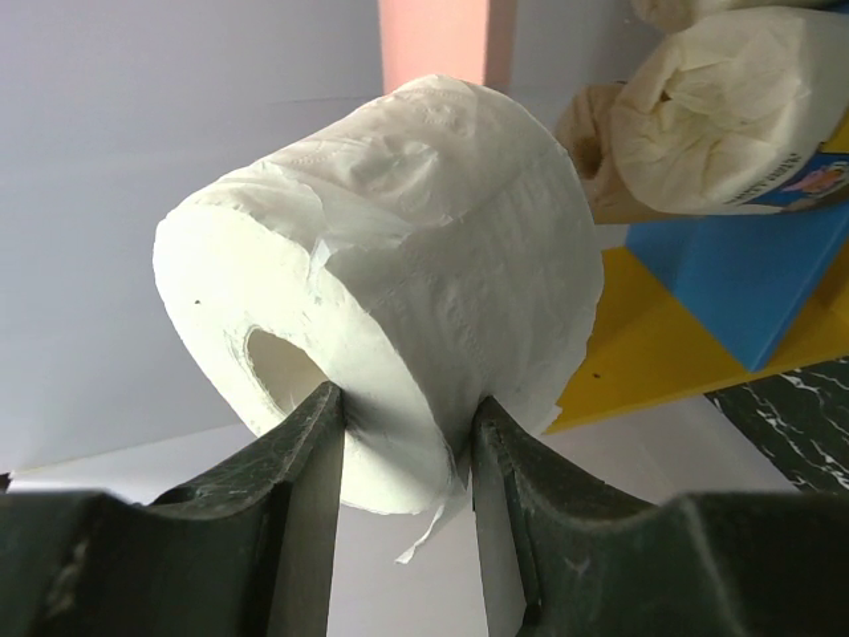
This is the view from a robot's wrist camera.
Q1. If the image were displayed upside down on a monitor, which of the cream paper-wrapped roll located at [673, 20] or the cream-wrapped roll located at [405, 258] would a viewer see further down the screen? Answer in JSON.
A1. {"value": "the cream paper-wrapped roll"}

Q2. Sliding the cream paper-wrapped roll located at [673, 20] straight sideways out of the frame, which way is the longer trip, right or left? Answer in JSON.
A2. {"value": "left"}

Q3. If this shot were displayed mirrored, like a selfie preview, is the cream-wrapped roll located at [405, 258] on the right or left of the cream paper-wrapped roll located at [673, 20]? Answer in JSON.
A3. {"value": "right"}

